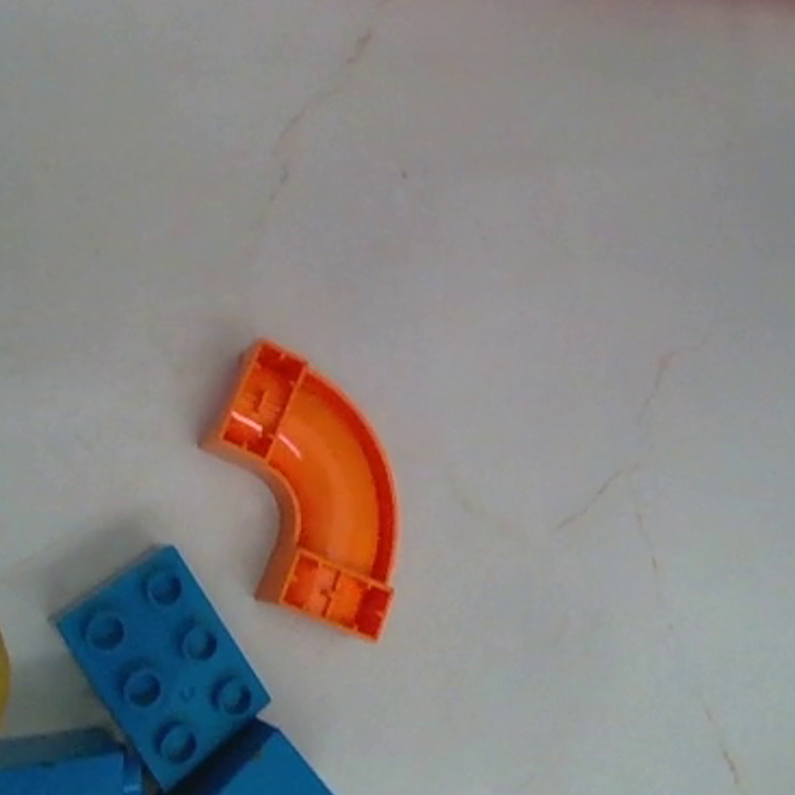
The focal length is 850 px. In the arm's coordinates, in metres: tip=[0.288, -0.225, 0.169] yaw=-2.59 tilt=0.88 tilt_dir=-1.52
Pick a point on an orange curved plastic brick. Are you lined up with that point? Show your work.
Orange curved plastic brick: at (289, 425)
Spot straight below the gripper: (147, 610)
Error right in the image ≈ 0.036 m
Error up in the image ≈ 0.049 m
Image right, in the arm's axes = (cos(yaw), sin(yaw)) = (cos(-2.59), sin(-2.59)) = (-0.852, -0.524)
Image up, in the arm's axes = (-sin(yaw), cos(yaw)) = (0.524, -0.852)
Move = error right × image right + error up × image up = 0.036 × (-0.852, -0.524) + 0.049 × (0.524, -0.852) = (-0.005, -0.061) m
Goal = tip + move = (0.288, -0.225) + (-0.005, -0.061) = (0.283, -0.286) m
Distance to move = √((-0.005)² + (-0.061)²) = 0.061 m
Lined up (within 0.02 m)? 0.061 ≥ 0.02, so no
